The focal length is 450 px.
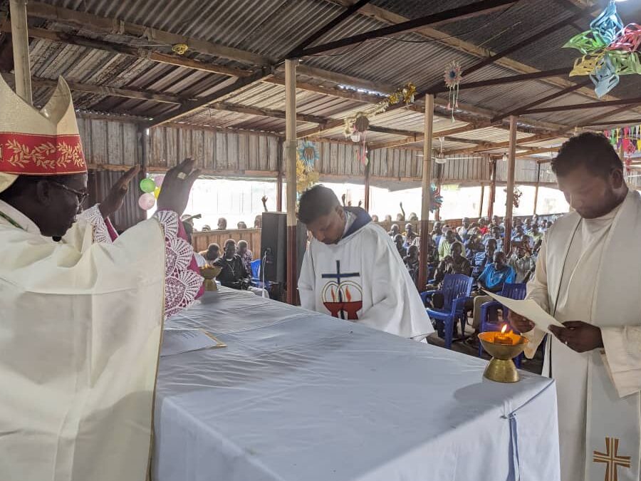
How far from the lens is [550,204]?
91.6 ft

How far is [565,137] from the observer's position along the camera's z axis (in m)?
14.6

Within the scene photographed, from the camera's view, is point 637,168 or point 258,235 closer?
point 258,235

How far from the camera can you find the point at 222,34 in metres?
5.89

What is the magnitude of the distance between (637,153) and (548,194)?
249 inches

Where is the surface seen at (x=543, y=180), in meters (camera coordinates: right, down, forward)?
(12.35, -3.31, 24.79)

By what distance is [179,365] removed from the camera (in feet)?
5.33

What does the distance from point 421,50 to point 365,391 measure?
7.09 m

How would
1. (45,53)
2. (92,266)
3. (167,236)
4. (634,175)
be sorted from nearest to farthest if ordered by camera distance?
(92,266) < (167,236) < (45,53) < (634,175)

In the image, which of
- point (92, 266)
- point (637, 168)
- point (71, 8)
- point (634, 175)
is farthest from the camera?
point (634, 175)

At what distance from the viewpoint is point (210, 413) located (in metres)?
1.23

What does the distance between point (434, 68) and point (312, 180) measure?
352 cm

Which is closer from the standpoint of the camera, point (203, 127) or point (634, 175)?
point (203, 127)

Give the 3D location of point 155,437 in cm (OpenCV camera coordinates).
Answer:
(-52, 62, 143)

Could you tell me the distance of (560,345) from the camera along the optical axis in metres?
2.27

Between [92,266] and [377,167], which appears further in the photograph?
[377,167]

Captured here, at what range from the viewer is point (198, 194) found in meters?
14.4

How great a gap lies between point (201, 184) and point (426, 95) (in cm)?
818

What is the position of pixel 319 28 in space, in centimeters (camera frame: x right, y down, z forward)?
(-1, -283, 603)

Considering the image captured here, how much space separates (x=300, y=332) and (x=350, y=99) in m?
7.93

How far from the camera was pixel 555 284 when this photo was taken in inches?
93.2

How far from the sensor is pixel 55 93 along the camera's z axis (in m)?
1.67

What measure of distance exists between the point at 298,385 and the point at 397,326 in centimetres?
135
